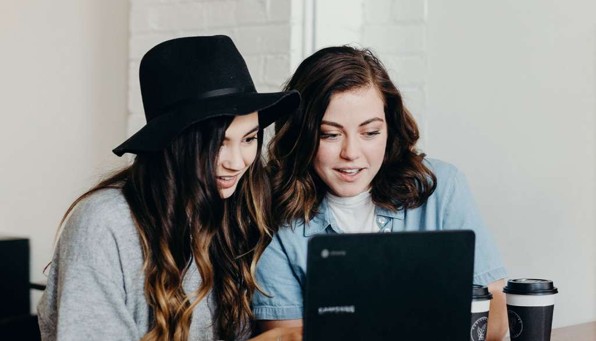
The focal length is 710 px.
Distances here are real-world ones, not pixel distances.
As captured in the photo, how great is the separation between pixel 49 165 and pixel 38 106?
0.22 m

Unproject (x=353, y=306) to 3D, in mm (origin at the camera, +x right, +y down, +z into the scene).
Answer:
(68, 168, 877)

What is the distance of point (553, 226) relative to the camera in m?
1.89

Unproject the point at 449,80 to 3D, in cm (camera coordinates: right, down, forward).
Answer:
(43, -26, 203)

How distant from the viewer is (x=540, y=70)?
1.89 m

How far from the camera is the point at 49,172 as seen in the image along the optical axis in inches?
102

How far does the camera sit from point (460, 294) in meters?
0.94

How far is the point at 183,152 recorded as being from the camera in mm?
1311

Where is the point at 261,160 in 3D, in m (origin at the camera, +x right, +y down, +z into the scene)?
(-0.08, -0.02, 1.55)

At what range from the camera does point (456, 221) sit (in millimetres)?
1613

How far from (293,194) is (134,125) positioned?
0.85 m

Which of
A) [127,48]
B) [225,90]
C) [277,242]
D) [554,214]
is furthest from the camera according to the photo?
[127,48]

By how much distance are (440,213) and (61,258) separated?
0.83 meters

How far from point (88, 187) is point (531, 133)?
4.93 ft

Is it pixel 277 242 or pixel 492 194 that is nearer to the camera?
pixel 277 242

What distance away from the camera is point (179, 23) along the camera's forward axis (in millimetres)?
2178

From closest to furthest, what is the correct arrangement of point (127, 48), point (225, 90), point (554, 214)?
1. point (225, 90)
2. point (554, 214)
3. point (127, 48)

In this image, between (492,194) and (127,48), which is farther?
(127,48)

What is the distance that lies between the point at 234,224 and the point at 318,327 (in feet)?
2.21

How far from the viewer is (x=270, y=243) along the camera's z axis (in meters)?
1.58

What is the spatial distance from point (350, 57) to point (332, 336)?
0.87 meters

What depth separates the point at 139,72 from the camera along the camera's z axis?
1360 mm

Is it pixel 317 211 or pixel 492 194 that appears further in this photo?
pixel 492 194
